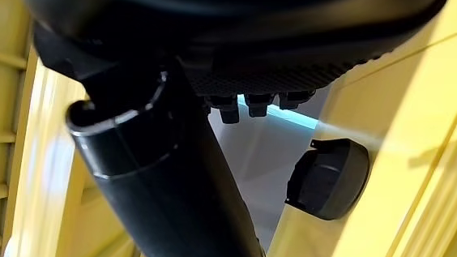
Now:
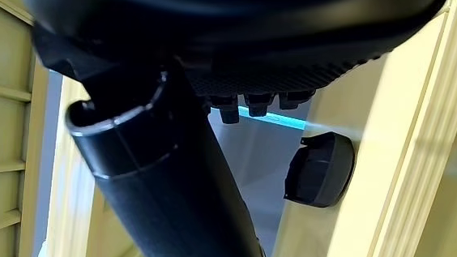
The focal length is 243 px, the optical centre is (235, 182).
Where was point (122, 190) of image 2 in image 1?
on the gripper
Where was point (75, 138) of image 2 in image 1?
on the gripper
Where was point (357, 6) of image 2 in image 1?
on the gripper
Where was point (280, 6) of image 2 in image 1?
on the gripper
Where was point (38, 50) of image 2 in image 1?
on the gripper
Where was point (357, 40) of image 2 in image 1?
on the gripper
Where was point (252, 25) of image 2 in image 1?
on the gripper
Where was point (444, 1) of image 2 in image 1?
on the gripper
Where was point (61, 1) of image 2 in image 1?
on the gripper
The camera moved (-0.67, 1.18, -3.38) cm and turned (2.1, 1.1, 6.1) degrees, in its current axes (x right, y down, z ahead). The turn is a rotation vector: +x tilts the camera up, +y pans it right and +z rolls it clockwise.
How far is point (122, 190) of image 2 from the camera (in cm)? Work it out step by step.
Match in image 1: it moves with the camera, so can't triangulate
Depth by eye ≈ 5.1 cm
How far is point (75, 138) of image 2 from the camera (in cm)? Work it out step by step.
Match in image 1: it moves with the camera, so can't triangulate
Depth by eye ≈ 4.7 cm
